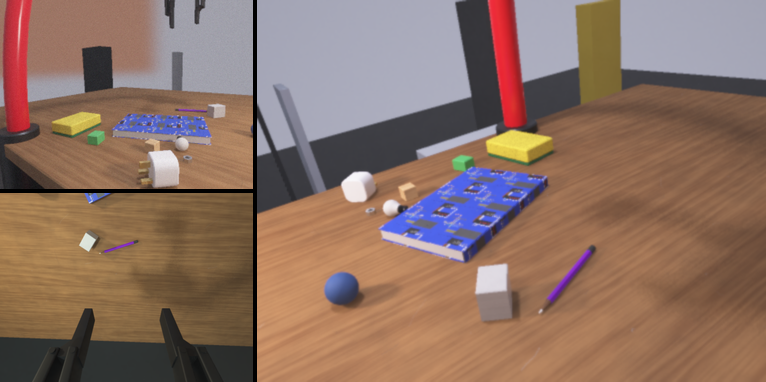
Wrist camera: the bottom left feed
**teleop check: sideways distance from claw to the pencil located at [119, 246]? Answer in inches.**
0.8 in left.

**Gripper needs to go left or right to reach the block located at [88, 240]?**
Left for the block located at [88, 240].

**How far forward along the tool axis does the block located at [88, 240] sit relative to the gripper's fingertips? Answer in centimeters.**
Roughly 24.6 cm ahead of the tips.

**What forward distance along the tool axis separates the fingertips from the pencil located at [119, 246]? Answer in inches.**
It's 10.6 in.

